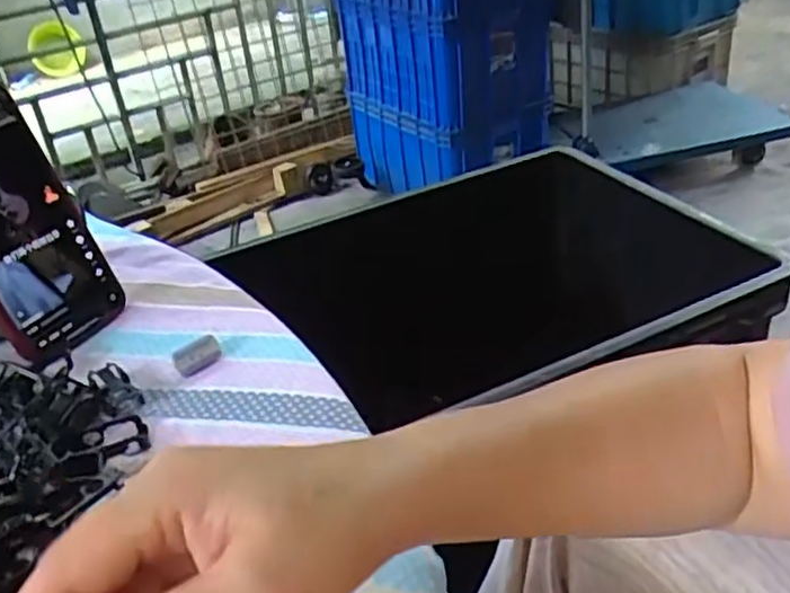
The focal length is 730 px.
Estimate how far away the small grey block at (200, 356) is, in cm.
41.3
